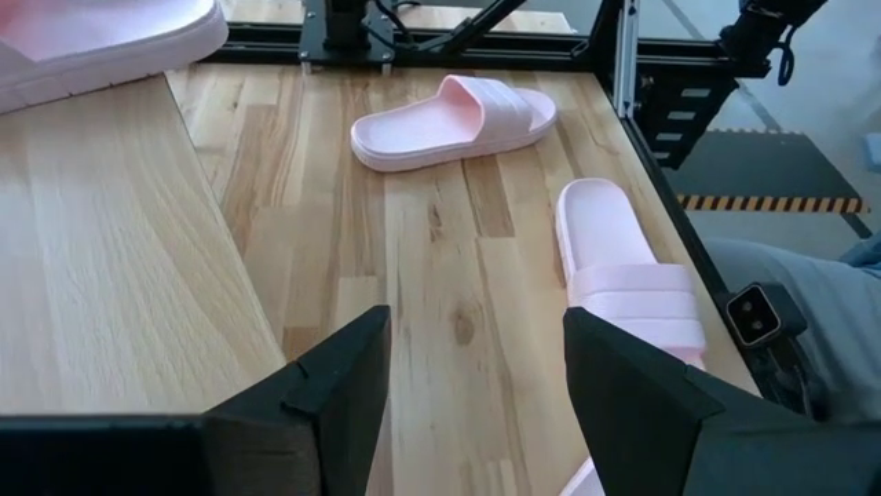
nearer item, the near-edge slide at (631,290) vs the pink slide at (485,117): The near-edge slide
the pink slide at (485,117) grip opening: 10 cm
